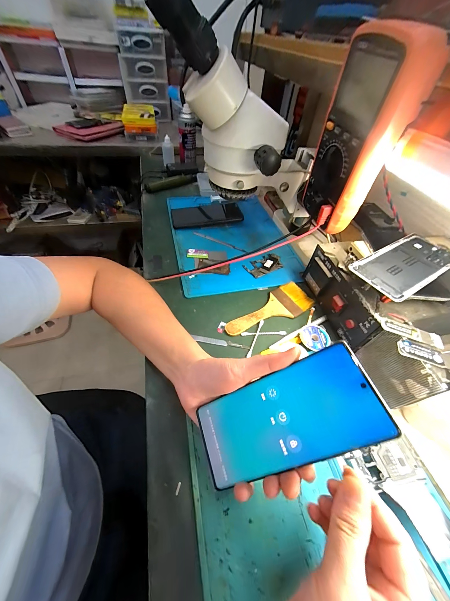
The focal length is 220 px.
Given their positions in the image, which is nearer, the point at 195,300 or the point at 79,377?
the point at 195,300

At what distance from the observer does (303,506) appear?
0.222m

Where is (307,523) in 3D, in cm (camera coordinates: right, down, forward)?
(7.9, 21.3, 21.4)

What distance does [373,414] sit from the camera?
16.0 cm

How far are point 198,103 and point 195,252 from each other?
0.760 ft

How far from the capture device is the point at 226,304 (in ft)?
1.259

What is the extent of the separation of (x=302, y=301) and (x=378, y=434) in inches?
10.04

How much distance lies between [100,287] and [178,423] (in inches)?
8.03

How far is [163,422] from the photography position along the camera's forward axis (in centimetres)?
26.2

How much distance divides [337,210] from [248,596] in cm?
38.4

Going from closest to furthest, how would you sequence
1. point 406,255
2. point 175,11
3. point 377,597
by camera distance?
1. point 377,597
2. point 175,11
3. point 406,255

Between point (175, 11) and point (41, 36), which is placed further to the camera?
point (41, 36)

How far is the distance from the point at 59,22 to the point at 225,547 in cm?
164.5

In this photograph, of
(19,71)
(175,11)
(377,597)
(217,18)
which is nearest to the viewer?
(377,597)

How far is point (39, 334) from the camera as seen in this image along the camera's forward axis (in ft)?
3.532

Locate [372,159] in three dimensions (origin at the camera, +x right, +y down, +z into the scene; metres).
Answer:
(0.152, -0.144, 0.229)

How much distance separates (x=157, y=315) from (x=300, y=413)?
20.1 centimetres

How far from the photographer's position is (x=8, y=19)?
71.4 centimetres

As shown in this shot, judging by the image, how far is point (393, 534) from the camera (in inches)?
5.83

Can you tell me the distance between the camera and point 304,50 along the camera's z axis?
370mm

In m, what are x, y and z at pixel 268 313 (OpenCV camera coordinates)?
(0.072, 0.021, 0.372)

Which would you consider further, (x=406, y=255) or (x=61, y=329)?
(x=61, y=329)

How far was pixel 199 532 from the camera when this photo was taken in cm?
20.5
